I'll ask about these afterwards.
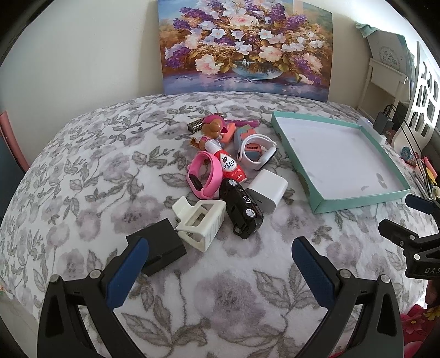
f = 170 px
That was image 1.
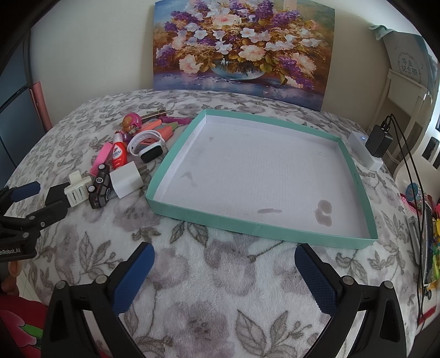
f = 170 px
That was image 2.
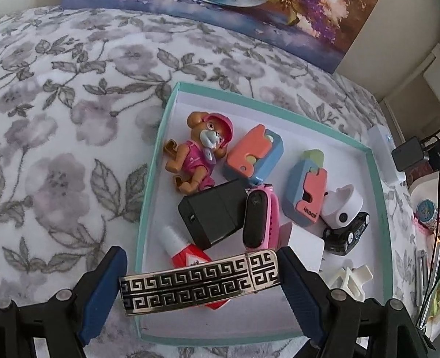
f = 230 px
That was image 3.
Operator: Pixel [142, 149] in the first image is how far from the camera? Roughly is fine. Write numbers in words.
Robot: Twenty-nine centimetres
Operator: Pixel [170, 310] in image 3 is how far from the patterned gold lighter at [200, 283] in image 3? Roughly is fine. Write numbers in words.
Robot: Two centimetres
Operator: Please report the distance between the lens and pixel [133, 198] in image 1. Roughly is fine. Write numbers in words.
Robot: Twenty-two centimetres
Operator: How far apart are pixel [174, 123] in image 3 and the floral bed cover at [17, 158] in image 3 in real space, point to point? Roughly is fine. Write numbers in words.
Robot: Seventeen centimetres
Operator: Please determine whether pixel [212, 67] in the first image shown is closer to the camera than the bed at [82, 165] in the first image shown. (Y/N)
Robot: N
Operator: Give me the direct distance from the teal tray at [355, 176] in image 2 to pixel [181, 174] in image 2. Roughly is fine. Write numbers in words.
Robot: Twenty-nine centimetres
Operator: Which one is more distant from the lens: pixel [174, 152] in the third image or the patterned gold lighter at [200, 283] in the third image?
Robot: Pixel [174, 152] in the third image
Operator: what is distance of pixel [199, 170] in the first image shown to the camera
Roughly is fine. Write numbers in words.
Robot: Twenty-five centimetres
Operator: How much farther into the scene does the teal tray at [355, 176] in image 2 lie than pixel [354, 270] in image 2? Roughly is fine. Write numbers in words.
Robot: Seven centimetres
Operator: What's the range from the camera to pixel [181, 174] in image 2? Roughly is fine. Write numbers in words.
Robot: Twenty-four centimetres
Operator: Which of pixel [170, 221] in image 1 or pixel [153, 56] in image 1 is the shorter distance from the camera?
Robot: Pixel [170, 221] in image 1
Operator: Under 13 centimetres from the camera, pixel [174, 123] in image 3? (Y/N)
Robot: N
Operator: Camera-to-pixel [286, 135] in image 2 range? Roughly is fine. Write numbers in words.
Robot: Thirty-one centimetres
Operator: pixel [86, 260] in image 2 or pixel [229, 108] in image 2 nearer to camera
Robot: Pixel [86, 260] in image 2
